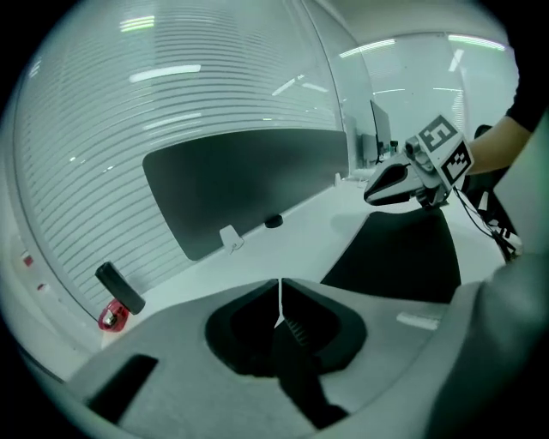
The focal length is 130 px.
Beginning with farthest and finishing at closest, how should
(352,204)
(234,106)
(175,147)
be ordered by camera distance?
(352,204)
(234,106)
(175,147)

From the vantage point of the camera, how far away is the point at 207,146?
220mm

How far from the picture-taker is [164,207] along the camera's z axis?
196mm

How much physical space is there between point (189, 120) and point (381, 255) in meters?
0.458

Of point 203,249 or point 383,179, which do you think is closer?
point 383,179

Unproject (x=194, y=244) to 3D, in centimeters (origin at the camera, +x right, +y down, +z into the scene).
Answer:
(-18.0, 5.9, 24.8)

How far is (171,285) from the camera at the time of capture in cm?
21.6

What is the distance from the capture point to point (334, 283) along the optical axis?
16.7 cm

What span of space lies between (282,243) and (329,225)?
0.125 metres

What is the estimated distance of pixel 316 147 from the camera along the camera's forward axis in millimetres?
427

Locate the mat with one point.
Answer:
(403,254)

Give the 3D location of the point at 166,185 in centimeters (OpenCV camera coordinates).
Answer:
(-20.2, -5.8, 19.1)

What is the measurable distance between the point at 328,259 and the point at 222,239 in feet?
0.743

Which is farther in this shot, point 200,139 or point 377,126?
point 377,126

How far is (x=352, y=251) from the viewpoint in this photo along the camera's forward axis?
0.210 m

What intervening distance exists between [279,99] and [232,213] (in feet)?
1.255

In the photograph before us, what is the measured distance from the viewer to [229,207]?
0.927 ft

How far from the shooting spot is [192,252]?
0.813 ft
